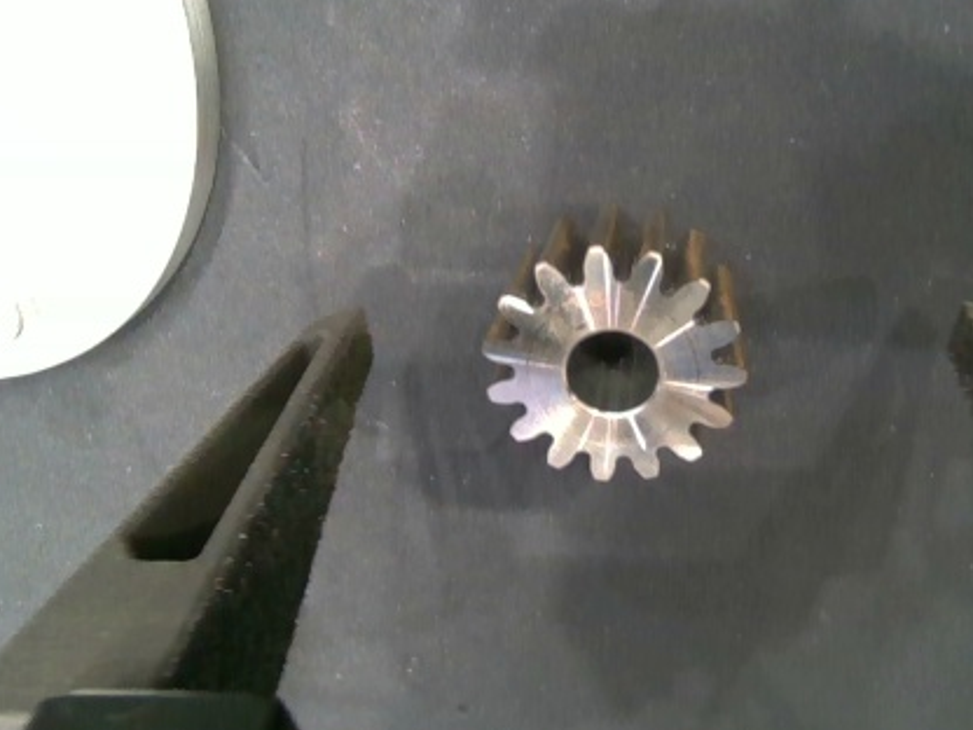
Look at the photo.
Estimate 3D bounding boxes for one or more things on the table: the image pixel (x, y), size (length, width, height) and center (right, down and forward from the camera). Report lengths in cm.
1. metal gear: [611, 368], [4.1, 3.9, 2.9], [2.2, -0.7, 12.8] cm

